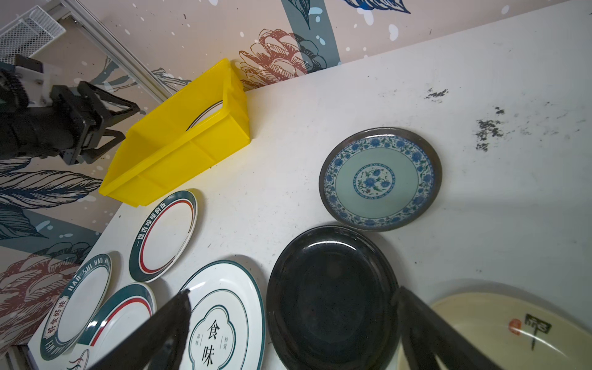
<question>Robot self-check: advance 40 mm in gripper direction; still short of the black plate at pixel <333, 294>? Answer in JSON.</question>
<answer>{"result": true}</answer>
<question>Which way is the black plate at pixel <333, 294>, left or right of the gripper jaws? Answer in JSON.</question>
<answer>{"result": "right"}</answer>
